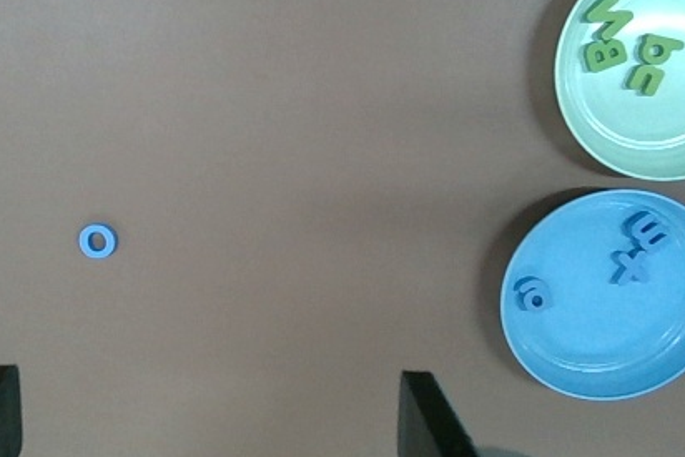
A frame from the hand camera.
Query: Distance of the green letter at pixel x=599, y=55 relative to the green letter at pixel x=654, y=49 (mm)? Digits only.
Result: 47
